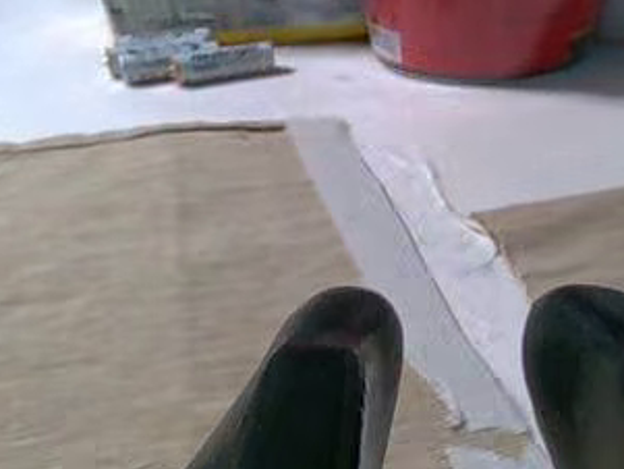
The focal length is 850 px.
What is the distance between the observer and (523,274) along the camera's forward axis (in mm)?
224

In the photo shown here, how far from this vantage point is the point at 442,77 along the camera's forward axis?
364mm

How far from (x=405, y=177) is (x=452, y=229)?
0.040 metres

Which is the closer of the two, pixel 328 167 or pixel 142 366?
pixel 142 366

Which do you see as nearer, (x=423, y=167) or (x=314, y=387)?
(x=314, y=387)

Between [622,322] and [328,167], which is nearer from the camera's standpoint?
[622,322]

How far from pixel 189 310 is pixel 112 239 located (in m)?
0.049

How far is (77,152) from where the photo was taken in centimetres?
31.9

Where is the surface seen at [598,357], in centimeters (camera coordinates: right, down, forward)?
(2.9, 1.2, 8.2)

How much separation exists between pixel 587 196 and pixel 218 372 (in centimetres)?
13.3

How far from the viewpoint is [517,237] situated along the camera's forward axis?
0.792ft

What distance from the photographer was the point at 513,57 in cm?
35.1

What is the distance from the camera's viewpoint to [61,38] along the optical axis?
463mm

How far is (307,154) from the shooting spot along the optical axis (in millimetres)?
305

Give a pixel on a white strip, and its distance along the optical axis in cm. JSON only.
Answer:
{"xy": [426, 266], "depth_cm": 23.3}

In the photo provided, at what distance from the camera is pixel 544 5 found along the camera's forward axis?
34.0 cm

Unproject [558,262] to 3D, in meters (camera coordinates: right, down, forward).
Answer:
(0.068, 0.008, 0.227)

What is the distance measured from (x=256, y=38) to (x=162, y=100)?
0.081m
